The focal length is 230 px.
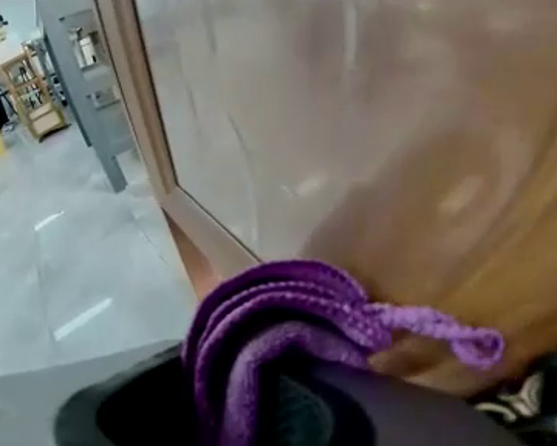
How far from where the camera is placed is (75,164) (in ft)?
3.197

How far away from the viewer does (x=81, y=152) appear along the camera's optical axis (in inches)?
41.77

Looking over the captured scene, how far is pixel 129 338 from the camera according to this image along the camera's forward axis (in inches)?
19.93

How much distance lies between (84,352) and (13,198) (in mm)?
1107

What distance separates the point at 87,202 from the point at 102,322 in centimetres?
58.3

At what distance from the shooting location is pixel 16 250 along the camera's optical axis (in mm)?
581

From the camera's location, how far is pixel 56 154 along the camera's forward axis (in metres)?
1.059

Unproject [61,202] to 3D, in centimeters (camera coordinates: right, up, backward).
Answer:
(-98.8, 10.2, -77.9)

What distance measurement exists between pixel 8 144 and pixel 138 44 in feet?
8.886

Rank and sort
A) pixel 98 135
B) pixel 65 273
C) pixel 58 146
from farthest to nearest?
pixel 58 146, pixel 98 135, pixel 65 273

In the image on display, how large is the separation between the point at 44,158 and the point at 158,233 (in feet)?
4.132

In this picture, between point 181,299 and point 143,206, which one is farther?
point 143,206

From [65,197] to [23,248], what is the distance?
315 mm

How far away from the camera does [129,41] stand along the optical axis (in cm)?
11.3

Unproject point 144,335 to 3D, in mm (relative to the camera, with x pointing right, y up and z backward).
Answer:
(-346, -309, -521)

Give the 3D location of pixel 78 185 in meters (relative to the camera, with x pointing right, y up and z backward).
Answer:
(-0.963, 0.194, -0.864)

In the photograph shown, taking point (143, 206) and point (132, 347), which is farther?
point (143, 206)

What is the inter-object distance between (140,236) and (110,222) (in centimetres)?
16.5

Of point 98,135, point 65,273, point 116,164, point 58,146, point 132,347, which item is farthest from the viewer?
point 58,146

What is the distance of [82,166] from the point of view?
0.962m

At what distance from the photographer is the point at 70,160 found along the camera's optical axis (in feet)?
3.305

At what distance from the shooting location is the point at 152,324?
0.540 m

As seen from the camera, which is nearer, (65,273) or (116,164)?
(65,273)
